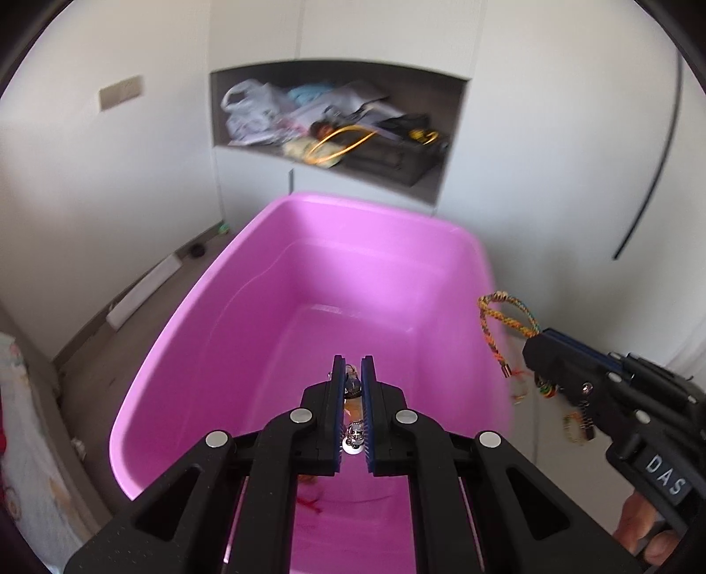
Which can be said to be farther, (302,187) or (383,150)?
(302,187)

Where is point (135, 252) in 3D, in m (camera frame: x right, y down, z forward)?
(-0.938, -0.184, 0.870)

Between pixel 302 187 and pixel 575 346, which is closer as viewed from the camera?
pixel 575 346

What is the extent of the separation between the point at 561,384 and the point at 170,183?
1.293 metres

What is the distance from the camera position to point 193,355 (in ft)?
0.621

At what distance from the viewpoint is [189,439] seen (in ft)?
0.588

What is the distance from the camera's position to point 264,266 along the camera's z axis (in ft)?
0.963

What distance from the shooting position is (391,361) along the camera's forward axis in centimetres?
37.5

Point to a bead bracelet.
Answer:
(354, 413)

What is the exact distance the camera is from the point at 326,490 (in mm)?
249

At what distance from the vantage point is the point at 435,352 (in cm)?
31.6

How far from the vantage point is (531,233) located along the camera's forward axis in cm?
56.3

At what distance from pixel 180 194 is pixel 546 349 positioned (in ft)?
4.279

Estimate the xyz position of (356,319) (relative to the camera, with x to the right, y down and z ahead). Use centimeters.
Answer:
(0.4, 3.7, 42.1)

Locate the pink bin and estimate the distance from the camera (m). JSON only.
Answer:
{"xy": [185, 353], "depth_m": 0.179}

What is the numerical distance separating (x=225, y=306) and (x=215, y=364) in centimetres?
5.6

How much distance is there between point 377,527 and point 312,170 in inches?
35.73

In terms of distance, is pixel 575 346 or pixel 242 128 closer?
pixel 575 346

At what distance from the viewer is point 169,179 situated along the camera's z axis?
0.875m
